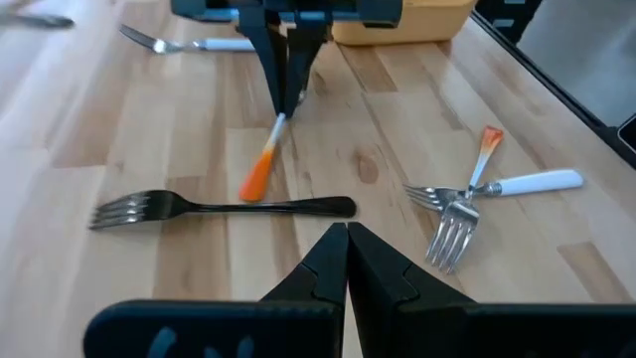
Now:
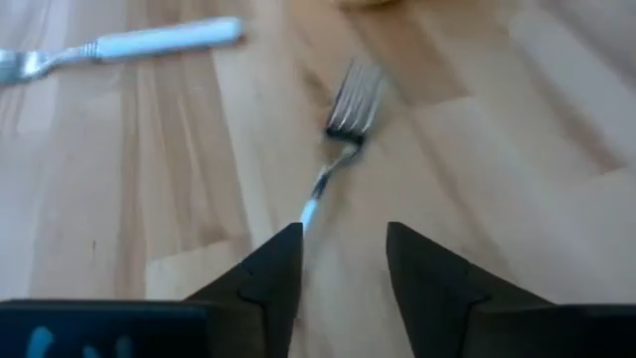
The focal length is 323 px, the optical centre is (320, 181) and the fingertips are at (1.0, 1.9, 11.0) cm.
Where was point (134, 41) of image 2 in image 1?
[224, 42]
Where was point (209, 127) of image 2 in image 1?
[260, 84]
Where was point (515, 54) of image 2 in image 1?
[426, 78]
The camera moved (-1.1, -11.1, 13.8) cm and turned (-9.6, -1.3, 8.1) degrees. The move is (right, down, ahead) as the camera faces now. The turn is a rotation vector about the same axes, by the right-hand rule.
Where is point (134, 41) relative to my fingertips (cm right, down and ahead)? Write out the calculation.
Match in image 1: (224, 42)
Lens distortion: small
Without the rotation = (224, 42) rotated by (9.6, 1.3, -8.1) degrees = (200, -10)
Parallax in x = 200 - 134 = 66 px
Pixels from centre = 200 - 320 = -120 px
Depth = (focal length · move right - pixels from centre · move ahead) / parallax = (323 · (-1.1) - (-120) · 13.8) / 66 = (-355.3 - (-1656)) / 66 = 1300.7 / 66 = 19.7 cm
Right of the camera ≈ -11.5 cm
Down from the camera ≈ -8.7 cm
Offset = (right, down, depth) - fingertips = (-11.5, -8.7, 19.7) - (1.0, 1.9, 11.0) = (-12.5, -10.6, 8.7) cm
Between the fingers? no
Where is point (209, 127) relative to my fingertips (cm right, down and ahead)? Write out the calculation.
Match in image 1: (260, 84)
Lens distortion: small
Without the rotation = (260, 84) rotated by (9.6, 1.3, -8.1) degrees = (246, 32)
Parallax in y = 32 - 127 = -95 px
Pixels from centre = 32 - 181 = -149 px
Depth = (focal length · move down - pixels from centre · move ahead) / parallax = (323 · (-11.1) - (-149) · 13.8) / (-95) = (-3585.3 - (-2056.2)) / (-95) = -1529.1 / (-95) = 16.1 cm
Right of the camera = (x - centre x) · depth / focal length = (209 - 320) · 16.1 / 323 = -5.5 cm
Down from the camera = (y - centre y) · depth / focal length = (127 - 181) · 16.1 / 323 = -2.7 cm
Offset = (right, down, depth) - fingertips = (-5.5, -2.7, 16.1) - (1.0, 1.9, 11.0) = (-6.5, -4.6, 5.1) cm
Between the fingers? no
